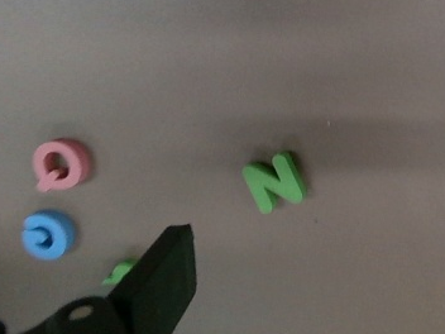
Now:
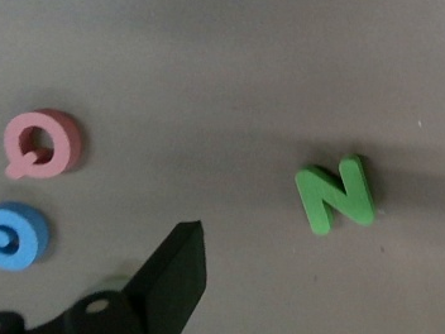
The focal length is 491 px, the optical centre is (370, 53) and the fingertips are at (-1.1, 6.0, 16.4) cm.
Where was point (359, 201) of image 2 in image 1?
[291, 186]
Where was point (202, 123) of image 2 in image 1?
[174, 136]
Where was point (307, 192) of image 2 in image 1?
[252, 182]
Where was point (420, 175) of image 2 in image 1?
[337, 157]
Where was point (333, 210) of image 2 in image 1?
[273, 194]
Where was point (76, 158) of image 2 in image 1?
[86, 172]
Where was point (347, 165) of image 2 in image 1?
[278, 159]
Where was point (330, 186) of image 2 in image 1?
[268, 176]
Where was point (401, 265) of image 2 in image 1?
[331, 230]
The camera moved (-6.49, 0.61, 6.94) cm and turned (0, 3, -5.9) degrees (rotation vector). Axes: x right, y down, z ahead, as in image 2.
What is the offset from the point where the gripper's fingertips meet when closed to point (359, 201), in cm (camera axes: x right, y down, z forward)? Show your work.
Match in image 1: (291, 186)
Lens distortion: small
Without the rotation = (291, 186) rotated by (0, -3, 5.9) degrees = (251, 177)
Shift in x = 251 - 359 = -108 px
Pixels from centre = 251 - 370 = -119 px
Depth = (focal length * move right - pixels from centre * move ahead) / shift = (491 * (-6.49) - (-119) * 6.94) / (-108) = (-3186.59 - (-825.86)) / (-108) = -2360.73 / (-108) = 21.9 cm
Right of the camera = (x - centre x) * depth / focal length = (359 - 370) * 21.9 / 491 = -0.5 cm
Down from the camera = (y - centre y) * depth / focal length = (201 - 53) * 21.9 / 491 = 6.6 cm
Offset = (right, down, depth) - fingertips = (-0.5, 6.6, 21.9) - (-1.1, 6.0, 16.4) = (0.6, 0.6, 5.5) cm
Between the fingers? no
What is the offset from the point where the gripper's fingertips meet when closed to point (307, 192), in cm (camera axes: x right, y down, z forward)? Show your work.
Match in image 1: (252, 182)
Lens distortion: small
Without the rotation = (252, 182) rotated by (0, -3, 5.9) degrees = (212, 170)
Shift in x = 212 - 307 = -95 px
Pixels from centre = 212 - 370 = -158 px
Depth = (focal length * move right - pixels from centre * move ahead) / shift = (491 * (-6.49) - (-158) * 6.94) / (-95) = (-3186.59 - (-1096.52)) / (-95) = -2090.07 / (-95) = 22.0 cm
Right of the camera = (x - centre x) * depth / focal length = (307 - 370) * 22.0 / 491 = -2.8 cm
Down from the camera = (y - centre y) * depth / focal length = (192 - 53) * 22.0 / 491 = 6.2 cm
Offset = (right, down, depth) - fingertips = (-2.8, 6.2, 22.0) - (-1.1, 6.0, 16.4) = (-1.7, 0.2, 5.6) cm
Between the fingers? no
